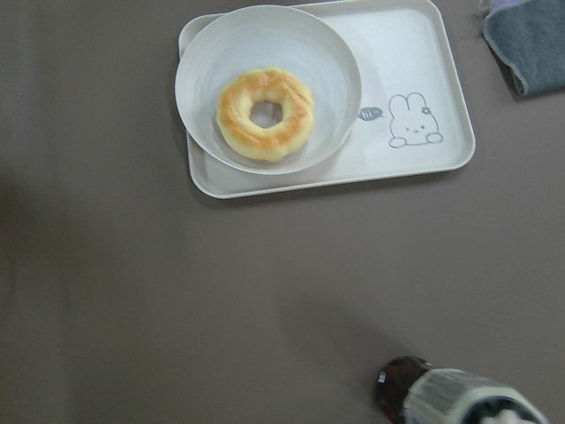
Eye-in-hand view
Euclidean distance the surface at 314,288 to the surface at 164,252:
15.8 cm
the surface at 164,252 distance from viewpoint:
42.1 cm
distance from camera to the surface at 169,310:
40.7 cm
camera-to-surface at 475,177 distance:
44.3 cm
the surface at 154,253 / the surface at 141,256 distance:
1.3 cm
